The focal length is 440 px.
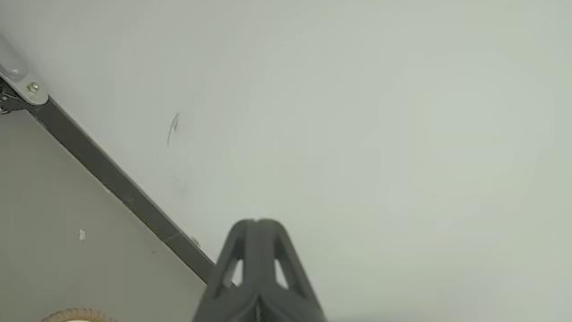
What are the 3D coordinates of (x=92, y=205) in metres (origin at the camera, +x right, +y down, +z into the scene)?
(-0.304, 0.070, 0.667)

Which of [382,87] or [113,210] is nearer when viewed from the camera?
[382,87]

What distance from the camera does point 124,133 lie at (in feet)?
2.17

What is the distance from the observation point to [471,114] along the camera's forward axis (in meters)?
0.60

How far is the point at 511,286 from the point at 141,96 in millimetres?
686

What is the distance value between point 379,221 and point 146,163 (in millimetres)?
388

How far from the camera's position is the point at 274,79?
598 mm

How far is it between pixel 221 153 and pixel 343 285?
1.107 feet

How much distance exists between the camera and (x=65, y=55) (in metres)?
0.60

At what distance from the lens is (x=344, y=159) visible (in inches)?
25.69

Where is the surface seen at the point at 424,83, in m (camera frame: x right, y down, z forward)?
(0.184, -0.103, 0.581)

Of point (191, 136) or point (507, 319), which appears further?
point (507, 319)

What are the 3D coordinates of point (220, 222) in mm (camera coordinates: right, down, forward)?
(-111, 107, 738)

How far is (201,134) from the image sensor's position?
0.65 m

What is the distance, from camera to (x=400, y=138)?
24.65 inches

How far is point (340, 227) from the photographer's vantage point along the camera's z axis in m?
0.72

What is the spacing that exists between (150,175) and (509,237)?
0.58 meters

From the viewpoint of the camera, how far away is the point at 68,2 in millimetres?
560

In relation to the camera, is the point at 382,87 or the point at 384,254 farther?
the point at 384,254

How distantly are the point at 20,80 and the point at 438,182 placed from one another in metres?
0.62

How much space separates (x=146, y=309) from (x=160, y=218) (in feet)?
0.51
